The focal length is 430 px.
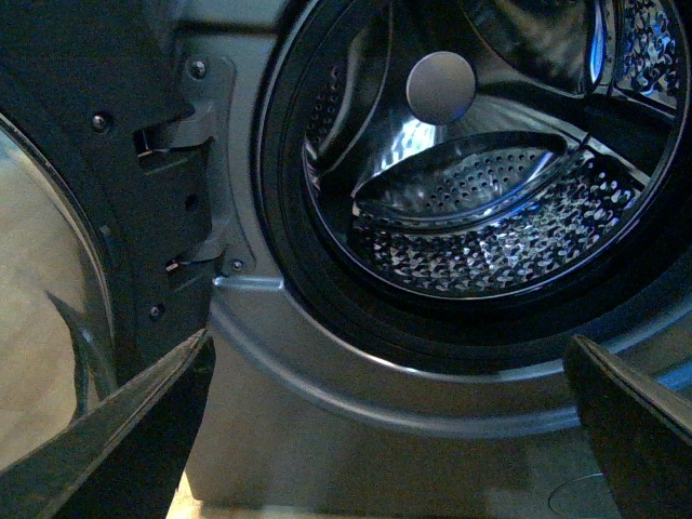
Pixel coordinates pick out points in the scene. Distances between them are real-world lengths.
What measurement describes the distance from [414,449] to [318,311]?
0.20 metres

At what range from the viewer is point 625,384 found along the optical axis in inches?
3.10

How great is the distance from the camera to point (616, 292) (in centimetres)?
38.8

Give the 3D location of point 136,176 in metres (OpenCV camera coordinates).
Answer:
(-0.115, -0.049, 0.237)

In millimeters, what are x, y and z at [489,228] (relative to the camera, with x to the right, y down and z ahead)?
(249, -64, 748)

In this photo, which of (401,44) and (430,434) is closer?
(430,434)

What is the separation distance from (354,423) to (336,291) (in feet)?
0.53

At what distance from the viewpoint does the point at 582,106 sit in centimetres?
68.0

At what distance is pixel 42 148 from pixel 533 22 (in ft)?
2.15

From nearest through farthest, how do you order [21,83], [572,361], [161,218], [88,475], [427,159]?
[88,475] < [572,361] < [21,83] < [161,218] < [427,159]

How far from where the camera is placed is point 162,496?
0.08 m

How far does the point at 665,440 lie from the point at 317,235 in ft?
1.04

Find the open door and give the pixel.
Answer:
(65, 271)

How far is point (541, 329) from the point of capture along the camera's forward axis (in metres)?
0.41

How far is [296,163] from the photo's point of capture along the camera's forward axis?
1.026 ft

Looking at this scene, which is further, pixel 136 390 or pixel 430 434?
pixel 430 434

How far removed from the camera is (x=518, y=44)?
632 millimetres

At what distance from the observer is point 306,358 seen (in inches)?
15.84
